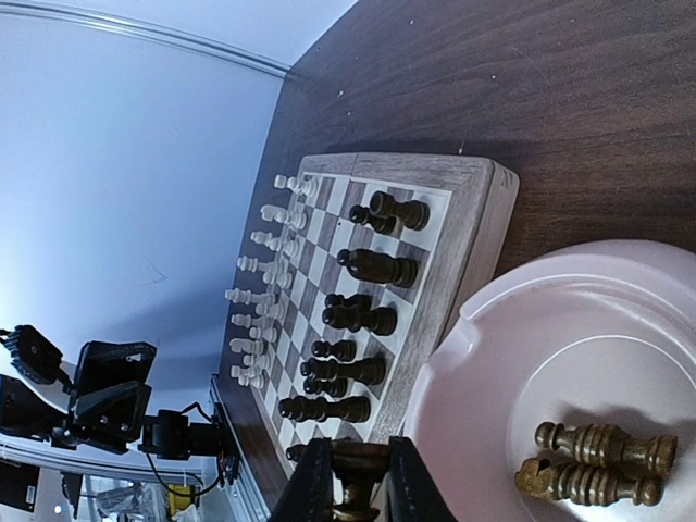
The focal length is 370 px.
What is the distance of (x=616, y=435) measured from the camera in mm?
97

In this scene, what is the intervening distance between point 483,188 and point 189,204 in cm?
70.1

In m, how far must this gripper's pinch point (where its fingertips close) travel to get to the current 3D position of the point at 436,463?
0.066

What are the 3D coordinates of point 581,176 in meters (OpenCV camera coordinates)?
(0.104, -0.038, 0.145)

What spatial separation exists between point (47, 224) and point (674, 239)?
0.901 m

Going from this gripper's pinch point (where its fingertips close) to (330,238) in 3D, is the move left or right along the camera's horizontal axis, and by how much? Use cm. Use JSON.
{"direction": "left", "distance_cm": 2.1}

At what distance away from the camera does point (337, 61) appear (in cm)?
46.2

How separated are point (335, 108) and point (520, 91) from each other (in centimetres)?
28.6

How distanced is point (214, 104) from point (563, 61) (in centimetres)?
75.0

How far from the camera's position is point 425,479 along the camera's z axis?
0.069m

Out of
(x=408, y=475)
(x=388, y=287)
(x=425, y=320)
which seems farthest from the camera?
(x=388, y=287)

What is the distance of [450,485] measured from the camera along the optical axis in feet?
0.437

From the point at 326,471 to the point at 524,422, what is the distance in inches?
4.16

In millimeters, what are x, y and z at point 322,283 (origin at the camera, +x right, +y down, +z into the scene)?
(-25, 20, 298)

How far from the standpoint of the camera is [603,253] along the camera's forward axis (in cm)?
9.0

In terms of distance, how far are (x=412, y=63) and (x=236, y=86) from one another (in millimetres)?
600

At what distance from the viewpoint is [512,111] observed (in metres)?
0.187

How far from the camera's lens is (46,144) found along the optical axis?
1.838ft

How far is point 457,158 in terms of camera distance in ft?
0.613

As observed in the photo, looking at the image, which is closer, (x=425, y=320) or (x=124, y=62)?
(x=425, y=320)

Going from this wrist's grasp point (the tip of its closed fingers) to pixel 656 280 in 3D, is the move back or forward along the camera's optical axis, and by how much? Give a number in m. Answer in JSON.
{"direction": "back", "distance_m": 0.020}

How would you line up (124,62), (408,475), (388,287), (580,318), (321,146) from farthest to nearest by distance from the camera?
1. (124,62)
2. (321,146)
3. (388,287)
4. (580,318)
5. (408,475)

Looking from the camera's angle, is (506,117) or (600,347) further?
(506,117)

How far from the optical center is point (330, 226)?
309 mm

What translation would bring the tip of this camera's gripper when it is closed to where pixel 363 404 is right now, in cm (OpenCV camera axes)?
(0.4, 3.4, 12.0)

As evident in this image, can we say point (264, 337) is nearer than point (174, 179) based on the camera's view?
Yes

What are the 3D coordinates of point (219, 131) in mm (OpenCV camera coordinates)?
(-296, -280, 743)
